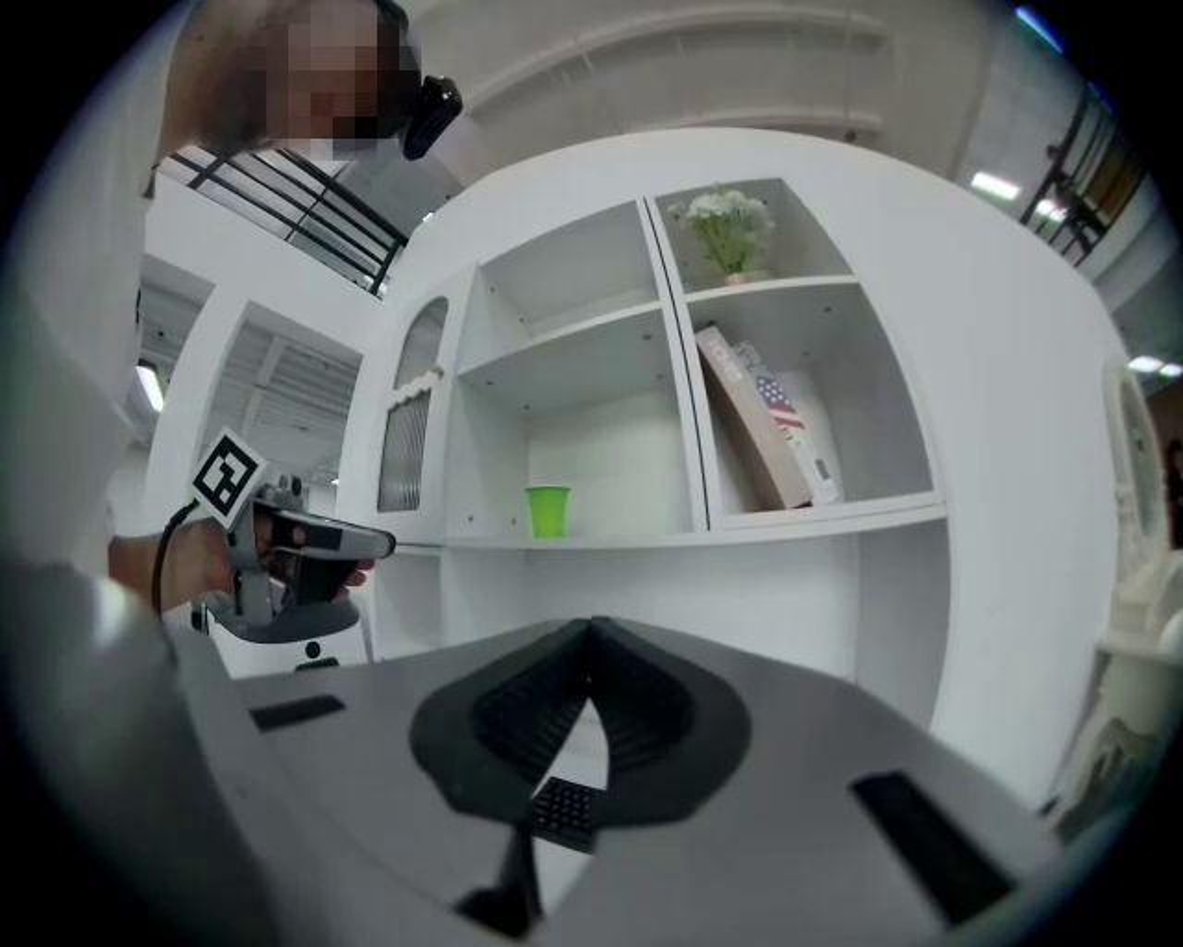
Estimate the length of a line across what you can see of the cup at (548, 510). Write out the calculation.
True size ≈ 8.3 cm
Opposite edges: (548, 485), (548, 539)
Size in the image = 539 − 485 = 54 px
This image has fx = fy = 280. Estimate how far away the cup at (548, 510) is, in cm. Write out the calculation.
Depth = focal length × true size / size in the image = 280 × 8.3 / 54 = 43.0 cm
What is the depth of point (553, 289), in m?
0.649
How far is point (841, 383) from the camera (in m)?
0.369
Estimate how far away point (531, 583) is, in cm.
61.2
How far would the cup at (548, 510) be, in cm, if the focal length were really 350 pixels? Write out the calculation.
Depth = focal length × true size / size in the image = 350 × 8.3 / 54 = 53.8 cm
